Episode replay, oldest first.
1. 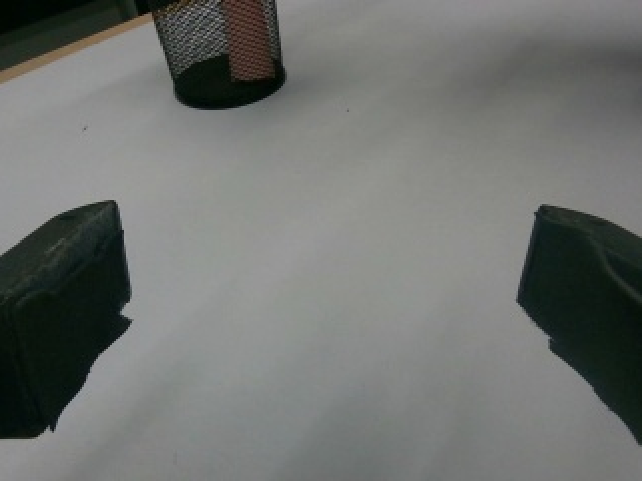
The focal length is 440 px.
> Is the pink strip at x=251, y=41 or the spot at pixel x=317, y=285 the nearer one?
The spot at pixel x=317, y=285
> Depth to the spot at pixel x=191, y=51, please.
Approximately 28.5cm
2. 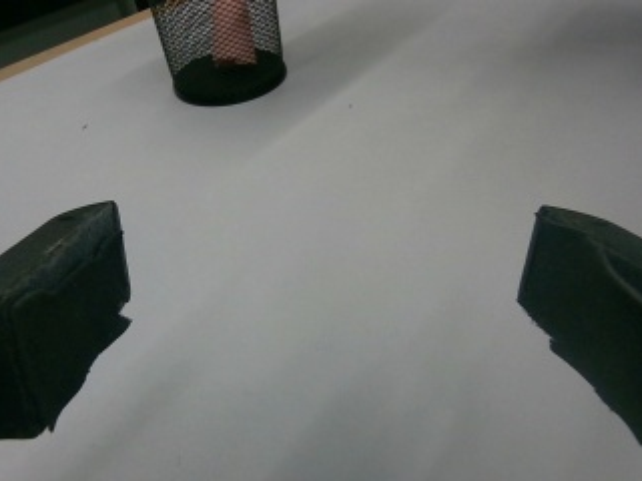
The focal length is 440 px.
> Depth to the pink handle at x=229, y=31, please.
Approximately 28.6cm
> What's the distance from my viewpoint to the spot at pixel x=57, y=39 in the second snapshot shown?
Approximately 151.9cm
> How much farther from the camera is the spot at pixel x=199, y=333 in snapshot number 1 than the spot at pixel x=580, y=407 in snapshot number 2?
2.8cm
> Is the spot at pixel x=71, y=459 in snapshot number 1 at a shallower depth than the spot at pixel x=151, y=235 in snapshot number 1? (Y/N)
Y
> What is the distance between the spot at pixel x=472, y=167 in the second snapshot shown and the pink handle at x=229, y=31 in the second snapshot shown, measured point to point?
Approximately 18.2cm
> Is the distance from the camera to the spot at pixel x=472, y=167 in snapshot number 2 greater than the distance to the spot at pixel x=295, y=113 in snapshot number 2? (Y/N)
N
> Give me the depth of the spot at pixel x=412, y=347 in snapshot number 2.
Approximately 15.4cm
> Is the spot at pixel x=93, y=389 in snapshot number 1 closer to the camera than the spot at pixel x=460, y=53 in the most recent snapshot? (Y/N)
Y
